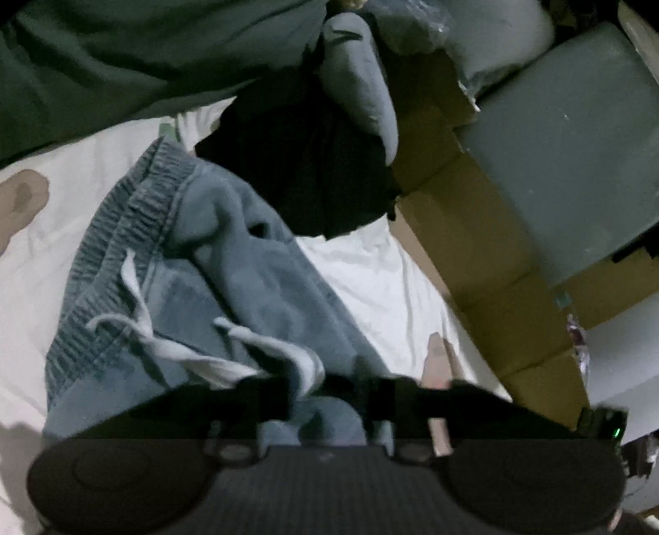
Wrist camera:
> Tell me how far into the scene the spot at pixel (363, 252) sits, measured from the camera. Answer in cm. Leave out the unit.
45.3
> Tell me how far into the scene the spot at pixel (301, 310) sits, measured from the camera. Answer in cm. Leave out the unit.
26.1
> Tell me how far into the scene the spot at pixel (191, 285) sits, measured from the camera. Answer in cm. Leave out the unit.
23.4
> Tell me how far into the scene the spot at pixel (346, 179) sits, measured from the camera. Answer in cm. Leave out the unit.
40.0
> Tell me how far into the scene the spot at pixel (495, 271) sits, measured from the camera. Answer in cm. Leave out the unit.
60.2
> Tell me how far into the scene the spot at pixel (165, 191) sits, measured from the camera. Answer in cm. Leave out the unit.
21.2
